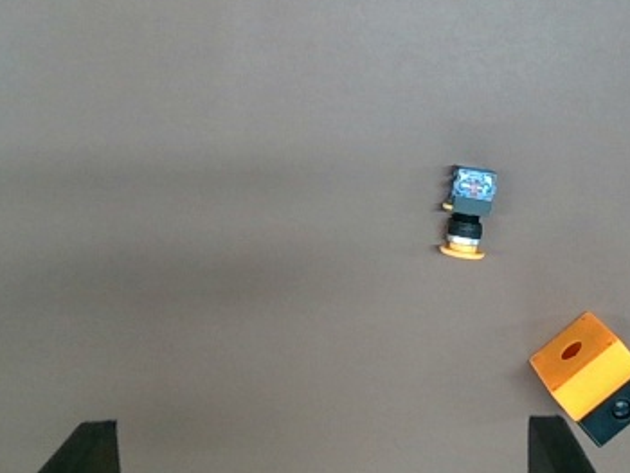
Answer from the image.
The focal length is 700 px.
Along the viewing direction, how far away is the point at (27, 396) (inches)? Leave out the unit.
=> 26.0
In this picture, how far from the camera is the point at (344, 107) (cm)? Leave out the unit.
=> 59.1
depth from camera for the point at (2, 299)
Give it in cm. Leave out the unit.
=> 64.3
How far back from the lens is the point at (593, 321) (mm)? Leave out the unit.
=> 600
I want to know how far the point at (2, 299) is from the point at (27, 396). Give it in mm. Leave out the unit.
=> 92
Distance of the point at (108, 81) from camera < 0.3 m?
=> no
